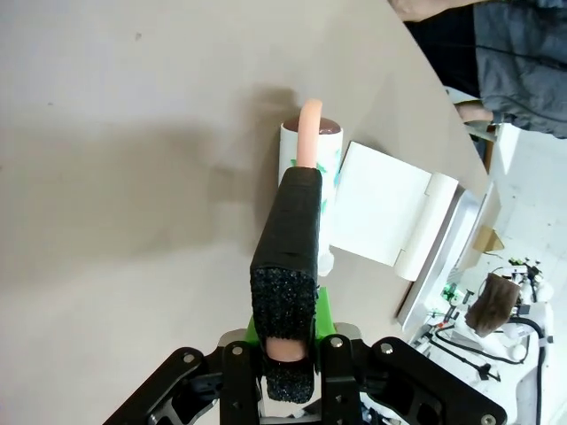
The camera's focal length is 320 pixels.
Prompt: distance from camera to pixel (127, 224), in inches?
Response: 6.8 in

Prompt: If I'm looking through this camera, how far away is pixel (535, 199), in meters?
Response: 3.040 m

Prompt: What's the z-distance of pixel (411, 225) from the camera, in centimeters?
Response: 29.9 cm

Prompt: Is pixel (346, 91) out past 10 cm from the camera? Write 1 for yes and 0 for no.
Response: 1

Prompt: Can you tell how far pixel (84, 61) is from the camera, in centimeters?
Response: 11.6 cm

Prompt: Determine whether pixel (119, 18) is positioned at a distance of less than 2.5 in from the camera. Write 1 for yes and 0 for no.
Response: 0

